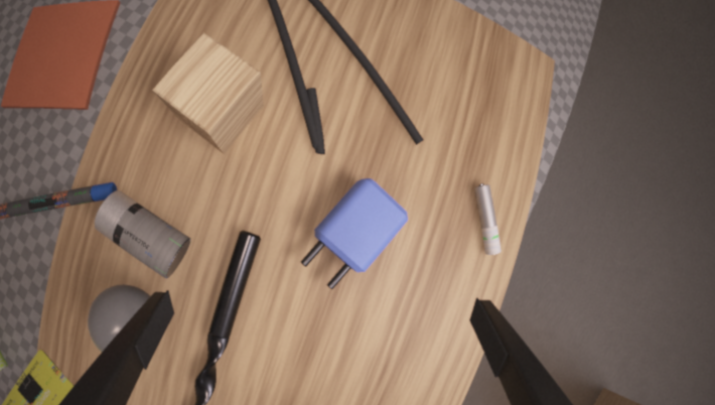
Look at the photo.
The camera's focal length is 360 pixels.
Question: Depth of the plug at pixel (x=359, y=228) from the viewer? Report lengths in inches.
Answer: 7.3 in or so.

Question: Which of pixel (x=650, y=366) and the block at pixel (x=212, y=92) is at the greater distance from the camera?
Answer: I'd go with pixel (x=650, y=366).

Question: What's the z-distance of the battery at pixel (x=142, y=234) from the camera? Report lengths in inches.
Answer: I'd say 6.3 in.

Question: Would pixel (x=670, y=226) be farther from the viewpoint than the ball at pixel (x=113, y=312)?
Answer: yes

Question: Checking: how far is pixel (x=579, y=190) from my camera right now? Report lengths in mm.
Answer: I'd estimate 1342 mm.

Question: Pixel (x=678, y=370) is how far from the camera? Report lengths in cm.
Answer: It's about 155.1 cm away.

